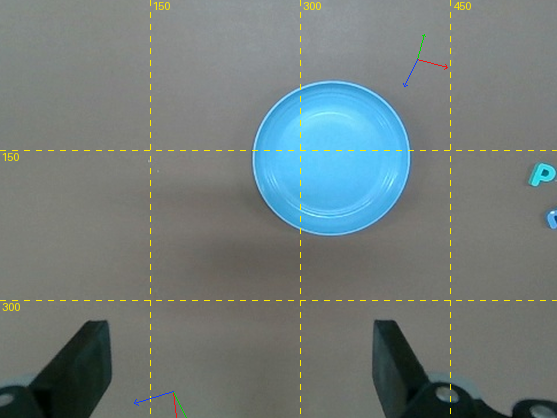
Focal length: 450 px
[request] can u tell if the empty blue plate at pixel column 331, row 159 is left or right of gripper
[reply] Right.
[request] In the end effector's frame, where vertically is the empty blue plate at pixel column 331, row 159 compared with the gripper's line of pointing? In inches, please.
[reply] 1.2 in up.
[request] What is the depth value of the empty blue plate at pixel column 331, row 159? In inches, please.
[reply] Approximately 22.8 in.
